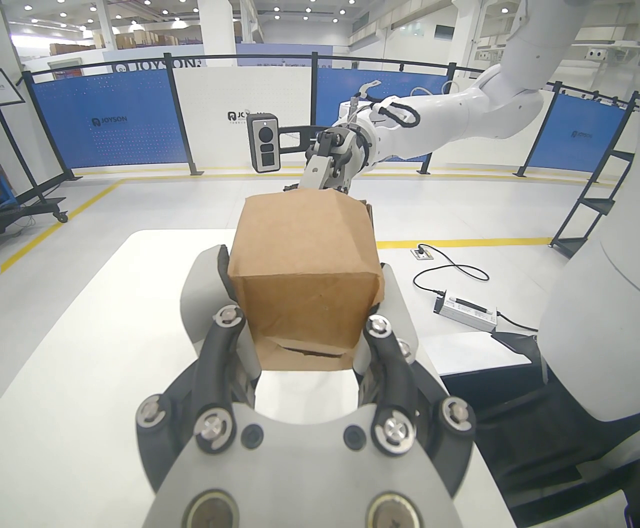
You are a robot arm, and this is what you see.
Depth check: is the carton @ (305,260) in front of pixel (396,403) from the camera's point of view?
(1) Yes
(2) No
2
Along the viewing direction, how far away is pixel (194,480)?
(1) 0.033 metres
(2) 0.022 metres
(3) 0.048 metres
3
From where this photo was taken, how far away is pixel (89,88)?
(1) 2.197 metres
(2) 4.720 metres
1
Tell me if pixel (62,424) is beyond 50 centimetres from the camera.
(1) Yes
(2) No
2
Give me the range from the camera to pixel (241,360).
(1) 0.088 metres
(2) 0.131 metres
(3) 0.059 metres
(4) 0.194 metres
1
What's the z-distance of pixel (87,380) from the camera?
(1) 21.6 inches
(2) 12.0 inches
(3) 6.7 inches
2
